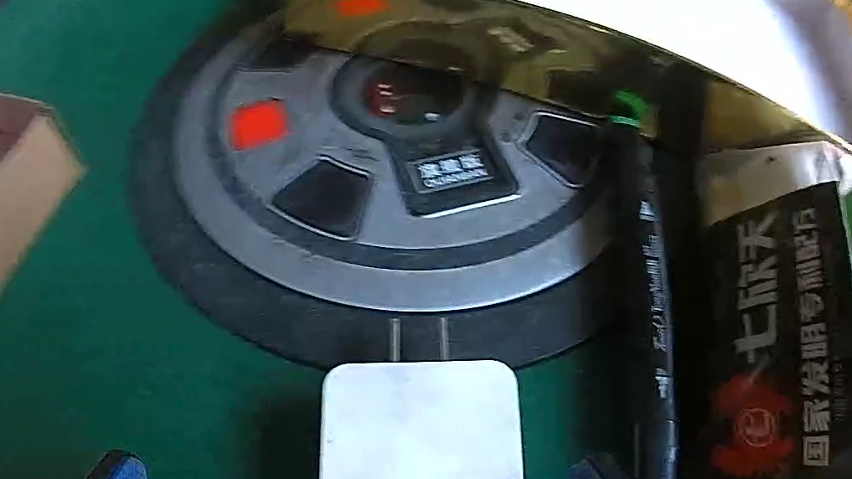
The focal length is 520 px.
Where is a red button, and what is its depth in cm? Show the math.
Position in the image: (259, 124)
Edges: (228, 133), (287, 113)
Apparent size = √((287 − 228)² + (133 − 113)²) = 62 px
Physical size ≈ 2.4 cm
Distance = focal length × physical size / apparent size = 520 × 2.4 / 62 = 20.1 cm
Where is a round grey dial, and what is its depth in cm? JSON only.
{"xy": [365, 198], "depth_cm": 16.7}
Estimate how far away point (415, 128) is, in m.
0.179
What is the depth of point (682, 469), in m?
0.112
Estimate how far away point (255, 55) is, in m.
0.210
